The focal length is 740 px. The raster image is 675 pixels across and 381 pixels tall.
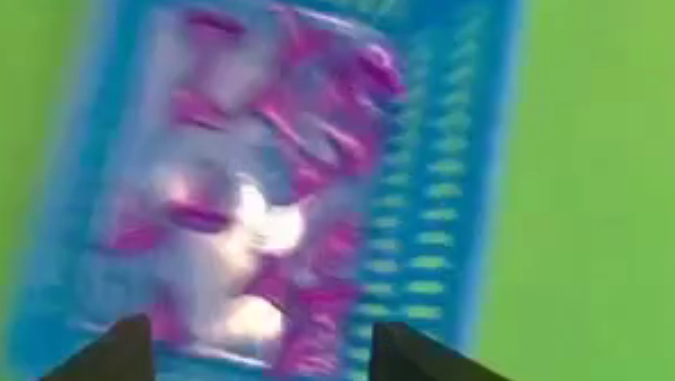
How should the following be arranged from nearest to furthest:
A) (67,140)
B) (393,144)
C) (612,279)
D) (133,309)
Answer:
1. (67,140)
2. (133,309)
3. (393,144)
4. (612,279)

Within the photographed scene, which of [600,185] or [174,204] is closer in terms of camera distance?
[174,204]

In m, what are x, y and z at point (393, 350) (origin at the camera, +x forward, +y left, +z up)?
(0.096, -0.007, -0.020)

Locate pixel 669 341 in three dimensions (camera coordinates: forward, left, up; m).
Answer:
(0.281, -0.113, -0.053)

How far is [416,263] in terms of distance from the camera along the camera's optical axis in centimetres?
21.8

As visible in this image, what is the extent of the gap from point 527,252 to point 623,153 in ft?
0.180

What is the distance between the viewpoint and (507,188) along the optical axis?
27.2 centimetres

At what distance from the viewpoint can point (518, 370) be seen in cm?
25.9

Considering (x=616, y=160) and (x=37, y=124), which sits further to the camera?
(x=616, y=160)

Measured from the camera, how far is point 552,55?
28.9 cm

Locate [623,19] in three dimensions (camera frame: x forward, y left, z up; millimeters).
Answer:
(303, -104, 63)

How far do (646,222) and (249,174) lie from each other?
0.481 ft

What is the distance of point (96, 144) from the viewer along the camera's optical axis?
0.210 meters

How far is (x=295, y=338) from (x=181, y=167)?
0.210 ft

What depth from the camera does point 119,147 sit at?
22.5cm

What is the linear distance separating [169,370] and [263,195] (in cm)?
6.3

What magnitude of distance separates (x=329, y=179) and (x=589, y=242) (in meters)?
0.098

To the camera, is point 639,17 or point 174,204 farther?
point 639,17

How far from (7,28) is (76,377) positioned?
179 millimetres

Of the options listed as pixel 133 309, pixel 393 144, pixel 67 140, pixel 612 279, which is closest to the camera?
pixel 67 140

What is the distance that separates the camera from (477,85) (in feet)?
0.698

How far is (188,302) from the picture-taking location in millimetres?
222

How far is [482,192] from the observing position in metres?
0.198
